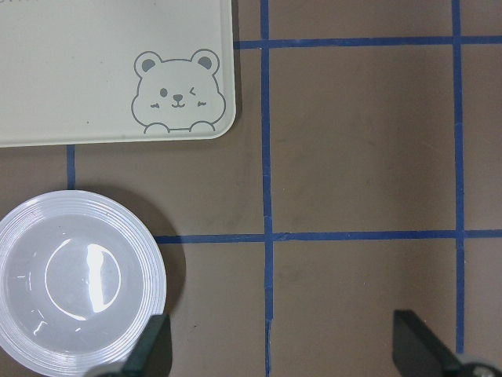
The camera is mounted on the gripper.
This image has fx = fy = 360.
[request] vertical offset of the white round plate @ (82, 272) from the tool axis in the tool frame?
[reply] 3.1 inches down
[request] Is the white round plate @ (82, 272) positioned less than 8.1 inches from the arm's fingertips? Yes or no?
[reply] no
